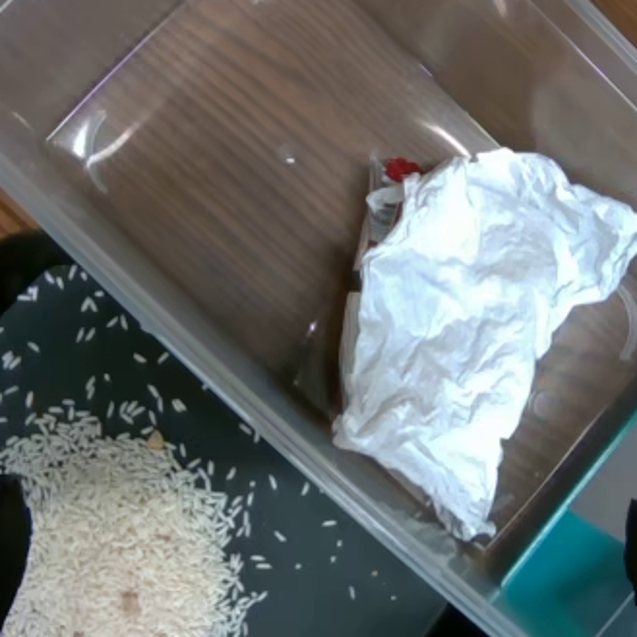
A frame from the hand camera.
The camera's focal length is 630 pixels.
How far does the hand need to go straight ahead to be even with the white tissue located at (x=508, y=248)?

~7.3 inches

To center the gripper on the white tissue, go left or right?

Right

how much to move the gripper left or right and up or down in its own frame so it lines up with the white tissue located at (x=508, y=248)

3.1 inches to the right, 1.3 inches down

